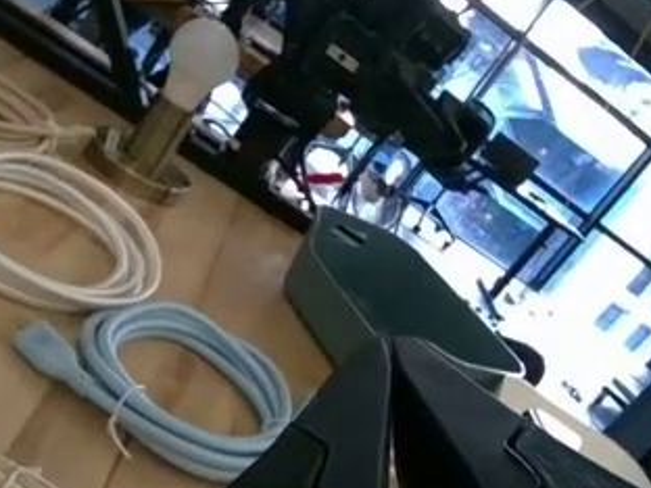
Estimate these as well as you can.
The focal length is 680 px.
depth excess of point 63,32 over point 130,284: 1.1 feet
camera-to-point 643,397 distance: 11.4 feet
camera range to point 320,51: 1.8 feet
point 562,130 depth: 13.5 feet
point 476,265 depth: 14.2 feet
spatial distance point 63,32 to point 570,270: 13.0 feet
distance camera to point 570,270: 14.0 feet
